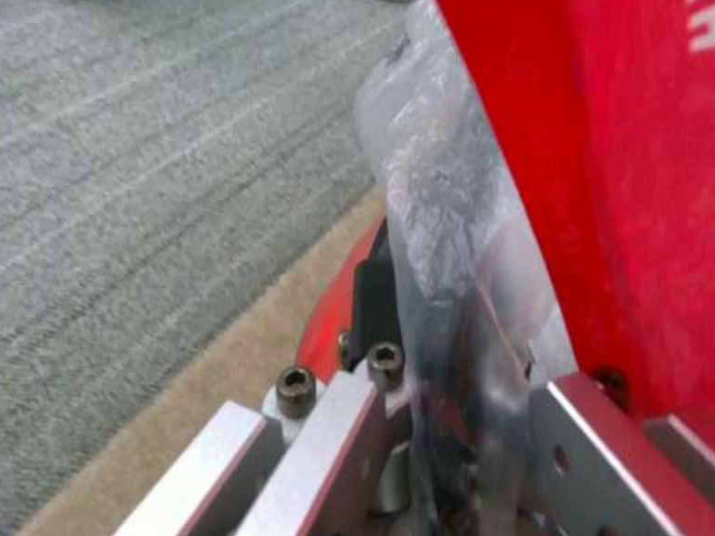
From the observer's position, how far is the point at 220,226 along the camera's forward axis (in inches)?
20.20

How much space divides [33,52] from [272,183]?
1.058 ft

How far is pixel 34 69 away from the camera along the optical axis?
55.2 centimetres

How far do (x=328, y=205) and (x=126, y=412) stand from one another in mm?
277

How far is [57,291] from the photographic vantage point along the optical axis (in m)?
0.438

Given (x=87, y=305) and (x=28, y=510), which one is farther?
(x=87, y=305)

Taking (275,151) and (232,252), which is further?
(275,151)

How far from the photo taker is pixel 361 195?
584 millimetres

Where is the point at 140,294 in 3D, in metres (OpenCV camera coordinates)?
(-0.216, 0.019, 0.456)

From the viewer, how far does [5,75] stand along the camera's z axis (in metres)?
0.537

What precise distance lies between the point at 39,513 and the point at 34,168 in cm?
27.8

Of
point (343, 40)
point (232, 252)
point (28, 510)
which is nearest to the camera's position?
point (28, 510)

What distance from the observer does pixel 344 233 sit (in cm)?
54.7

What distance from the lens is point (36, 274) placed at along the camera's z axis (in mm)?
440

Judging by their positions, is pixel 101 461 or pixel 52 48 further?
pixel 52 48

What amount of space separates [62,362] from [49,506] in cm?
9.5

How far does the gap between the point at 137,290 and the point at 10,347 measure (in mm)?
106

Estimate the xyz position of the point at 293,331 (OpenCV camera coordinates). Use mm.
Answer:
(-66, 49, 473)

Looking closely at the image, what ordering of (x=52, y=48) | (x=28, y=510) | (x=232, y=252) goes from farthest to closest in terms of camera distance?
(x=52, y=48) → (x=232, y=252) → (x=28, y=510)

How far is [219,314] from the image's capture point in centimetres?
46.4

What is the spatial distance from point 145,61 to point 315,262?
322 mm

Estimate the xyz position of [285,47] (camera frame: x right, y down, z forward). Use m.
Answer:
(-0.111, -0.255, 0.687)

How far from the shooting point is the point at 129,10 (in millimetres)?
640
